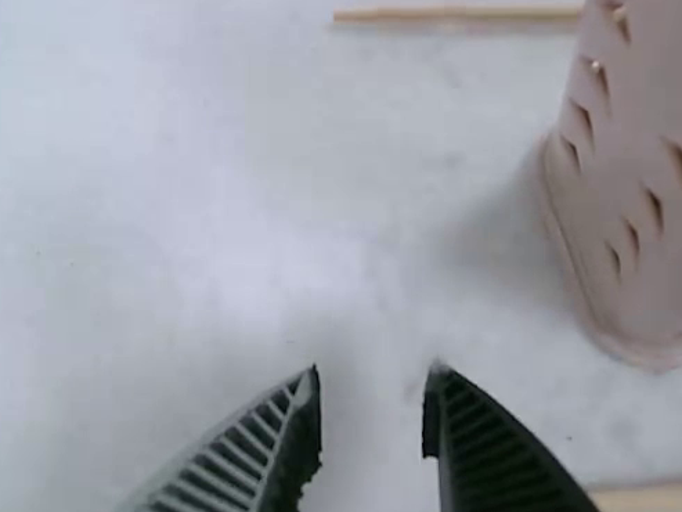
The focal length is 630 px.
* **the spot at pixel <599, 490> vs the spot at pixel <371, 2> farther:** The spot at pixel <371, 2>
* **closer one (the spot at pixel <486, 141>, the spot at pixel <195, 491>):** The spot at pixel <195, 491>
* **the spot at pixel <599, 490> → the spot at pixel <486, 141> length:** 4.1 in
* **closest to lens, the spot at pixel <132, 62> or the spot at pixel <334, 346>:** The spot at pixel <334, 346>
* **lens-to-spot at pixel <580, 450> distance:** 6.7 in
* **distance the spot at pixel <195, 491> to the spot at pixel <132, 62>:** 6.7 in
